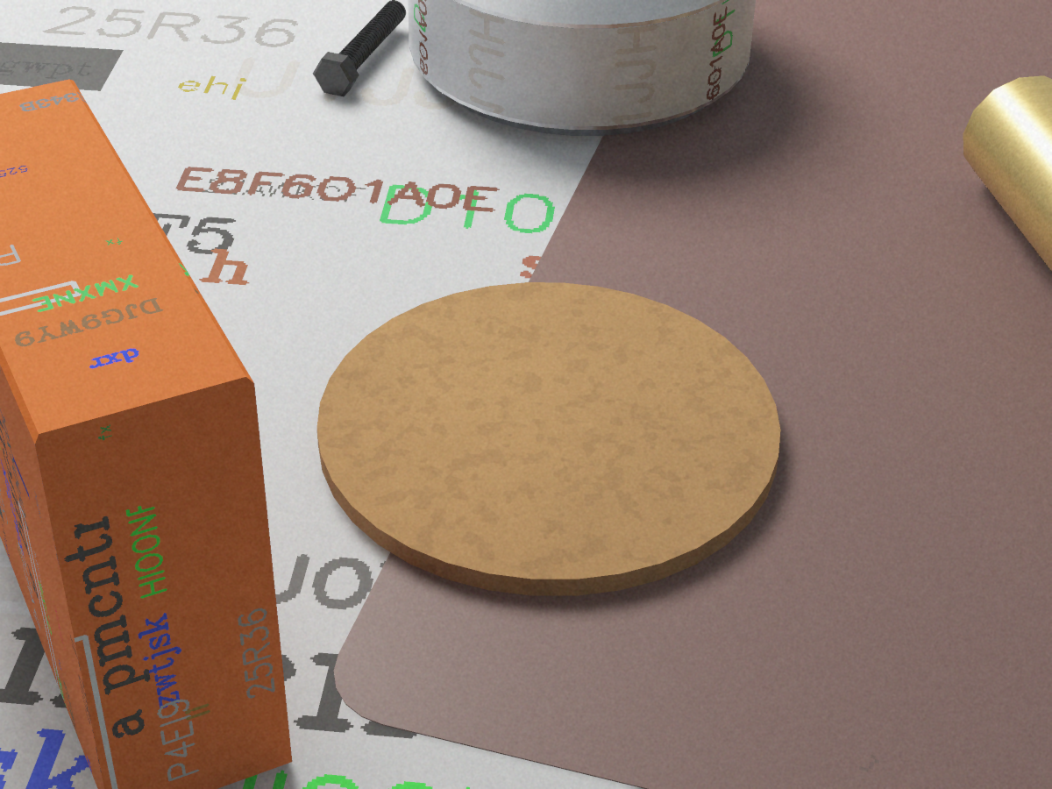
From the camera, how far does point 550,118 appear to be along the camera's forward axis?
0.420m

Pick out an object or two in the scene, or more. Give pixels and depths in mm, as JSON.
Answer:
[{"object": "coaster", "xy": [548, 438], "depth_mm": 335}]

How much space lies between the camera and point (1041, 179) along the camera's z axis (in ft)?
1.235

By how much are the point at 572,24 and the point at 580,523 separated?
136 mm

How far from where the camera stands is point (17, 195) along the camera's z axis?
26.5cm

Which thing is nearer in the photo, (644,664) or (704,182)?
(644,664)

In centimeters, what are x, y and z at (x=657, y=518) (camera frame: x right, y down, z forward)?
(2.3, 2.2, 31.9)

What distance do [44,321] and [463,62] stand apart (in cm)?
19.9

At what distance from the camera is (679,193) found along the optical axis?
0.409 meters

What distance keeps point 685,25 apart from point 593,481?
13.3cm

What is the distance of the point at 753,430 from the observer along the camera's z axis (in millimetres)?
338

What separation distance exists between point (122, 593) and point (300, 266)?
0.151 m

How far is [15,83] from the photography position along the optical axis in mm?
443

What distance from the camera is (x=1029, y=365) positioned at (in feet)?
1.186

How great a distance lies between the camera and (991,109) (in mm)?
397

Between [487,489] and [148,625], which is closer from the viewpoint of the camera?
[148,625]

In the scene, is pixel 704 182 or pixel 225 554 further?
pixel 704 182

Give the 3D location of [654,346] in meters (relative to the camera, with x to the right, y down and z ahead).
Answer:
(0.025, -0.009, 0.358)
